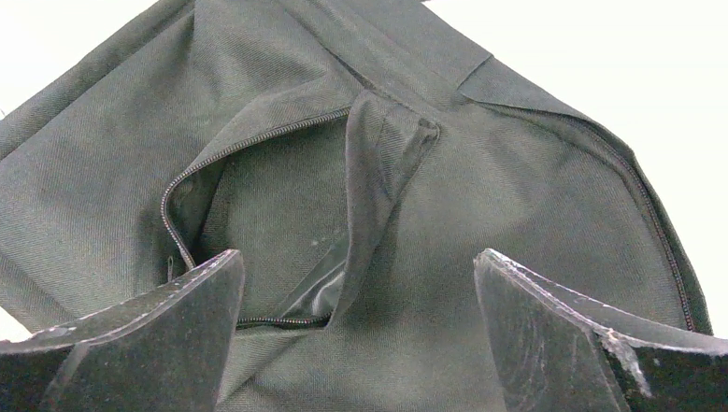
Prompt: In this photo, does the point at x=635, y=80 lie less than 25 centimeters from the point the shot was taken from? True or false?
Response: False.

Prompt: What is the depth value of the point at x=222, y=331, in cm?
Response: 12.5 centimeters, roughly.

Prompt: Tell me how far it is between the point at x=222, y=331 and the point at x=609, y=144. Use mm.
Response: Around 206 millimeters, point to point.

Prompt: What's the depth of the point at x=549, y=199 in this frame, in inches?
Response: Around 8.9 inches.

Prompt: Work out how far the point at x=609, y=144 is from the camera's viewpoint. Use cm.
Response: The camera is 21.2 centimeters from the point at x=609, y=144.

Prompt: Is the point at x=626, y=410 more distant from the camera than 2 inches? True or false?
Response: True.

